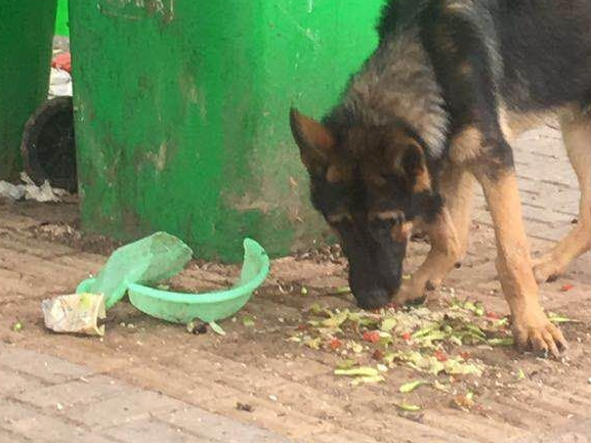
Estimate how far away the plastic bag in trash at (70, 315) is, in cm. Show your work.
Edges: (41, 315), (106, 315)
Actual size ≈ 16.9 cm
Apparent size = 106 − 41 = 65 px
Focal length ≈ 2020 px
Distance = focal length × actual size / apparent size = 2020 × 16.9 / 65 = 525.2 cm
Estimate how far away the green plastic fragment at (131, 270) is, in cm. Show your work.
Edges: (79, 294), (185, 244)
Actual size ≈ 33.0 cm
Apparent size = √((185 − 79)² + (294 − 244)²) = 117 px
Distance = focal length × actual size / apparent size = 2020 × 33.0 / 117 = 569.7 cm
